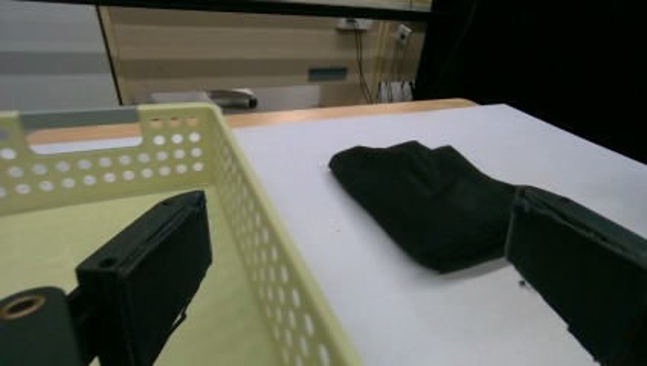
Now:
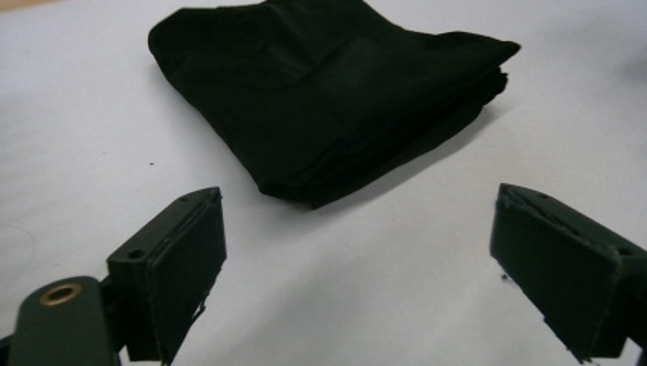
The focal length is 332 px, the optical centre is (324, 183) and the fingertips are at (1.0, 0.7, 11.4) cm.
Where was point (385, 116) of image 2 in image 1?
[491, 226]
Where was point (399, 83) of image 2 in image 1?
[496, 209]
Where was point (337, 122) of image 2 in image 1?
[465, 224]
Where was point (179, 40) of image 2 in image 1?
[354, 162]
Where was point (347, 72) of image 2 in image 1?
[461, 198]
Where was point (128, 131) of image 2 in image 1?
[321, 210]
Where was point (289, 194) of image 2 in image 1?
[429, 262]
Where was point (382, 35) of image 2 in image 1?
[477, 180]
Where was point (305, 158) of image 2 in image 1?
[447, 240]
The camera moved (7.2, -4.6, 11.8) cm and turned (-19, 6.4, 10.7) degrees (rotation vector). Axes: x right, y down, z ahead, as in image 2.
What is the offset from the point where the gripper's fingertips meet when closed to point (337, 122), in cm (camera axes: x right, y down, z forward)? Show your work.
In image 1: (465, 224)
Lens distortion: small
Without the rotation = (465, 224) rotated by (19, -6.4, -10.7) degrees = (421, 90)
Parallax in x = 421 - 337 = 84 px
Pixels from centre = 421 - 324 = 97 px
Depth = (focal length × move right - pixels from centre × move ahead) / parallax = (332 × 7.2 - 97 × 11.8) / 84 = (2390.4 - 1144.6) / 84 = 1245.8 / 84 = 14.8 cm
Right of the camera = (x - centre x) × depth / focal length = (337 - 324) × 14.8 / 332 = 0.6 cm
Down from the camera = (y - centre y) × depth / focal length = (122 - 183) × 14.8 / 332 = -2.7 cm
Offset = (right, down, depth) - fingertips = (0.6, -2.7, 14.8) - (1.0, 0.7, 11.4) = (-0.4, -3.4, 3.4) cm
Between the fingers? no
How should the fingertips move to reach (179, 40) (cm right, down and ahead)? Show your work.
In image 1: (354, 162)
Lens distortion: small
Without the rotation = (354, 162) rotated by (19, -6.4, -10.7) degrees = (302, 43)
Parallax in x = 302 - 179 = 123 px
Pixels from centre = 302 - 324 = -22 px
Depth = (focal length × move right - pixels from centre × move ahead) / parallax = (332 × 7.2 - (-22) × 11.8) / 123 = (2390.4 - (-259.6)) / 123 = 2650 / 123 = 21.5 cm
Right of the camera = (x - centre x) × depth / focal length = (179 - 324) × 21.5 / 332 = -9.4 cm
Down from the camera = (y - centre y) × depth / focal length = (40 - 183) × 21.5 / 332 = -9.3 cm
Offset = (right, down, depth) - fingertips = (-9.4, -9.3, 21.5) - (1.0, 0.7, 11.4) = (-10.4, -10.0, 10.1) cm
Between the fingers? no
